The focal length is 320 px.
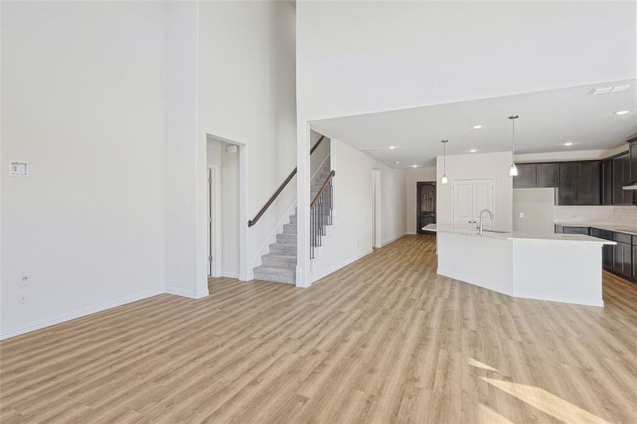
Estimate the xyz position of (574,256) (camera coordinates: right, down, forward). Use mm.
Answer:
(3492, 603, 4367)

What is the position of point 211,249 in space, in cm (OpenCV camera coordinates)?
(-203, 70, 608)

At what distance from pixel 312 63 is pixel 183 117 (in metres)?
2.11

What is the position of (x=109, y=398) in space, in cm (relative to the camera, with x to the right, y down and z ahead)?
(-148, 132, 226)

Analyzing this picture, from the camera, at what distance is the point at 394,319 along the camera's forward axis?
12.3 feet

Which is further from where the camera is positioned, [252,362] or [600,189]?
[600,189]

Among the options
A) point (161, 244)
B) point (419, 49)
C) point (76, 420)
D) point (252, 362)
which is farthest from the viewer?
point (161, 244)

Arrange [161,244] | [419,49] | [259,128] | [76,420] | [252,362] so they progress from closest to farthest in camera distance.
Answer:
1. [76,420]
2. [252,362]
3. [419,49]
4. [161,244]
5. [259,128]

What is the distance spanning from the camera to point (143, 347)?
3.08 m

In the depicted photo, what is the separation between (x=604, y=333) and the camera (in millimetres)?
3318

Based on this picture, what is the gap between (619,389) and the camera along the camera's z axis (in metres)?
2.33

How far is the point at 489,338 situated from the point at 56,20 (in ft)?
19.2

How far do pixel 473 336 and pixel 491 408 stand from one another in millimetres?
1241

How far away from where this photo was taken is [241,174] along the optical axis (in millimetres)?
5621

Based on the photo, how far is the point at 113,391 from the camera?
2.35m

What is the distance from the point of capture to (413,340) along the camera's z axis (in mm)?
3182

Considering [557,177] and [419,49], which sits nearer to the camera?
[419,49]

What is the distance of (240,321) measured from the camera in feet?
12.2

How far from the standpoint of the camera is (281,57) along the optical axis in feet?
22.4

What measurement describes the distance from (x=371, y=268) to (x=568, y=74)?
175 inches

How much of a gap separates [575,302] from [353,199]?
431 centimetres

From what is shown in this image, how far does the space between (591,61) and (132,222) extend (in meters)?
5.83

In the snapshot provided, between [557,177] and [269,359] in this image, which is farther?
[557,177]
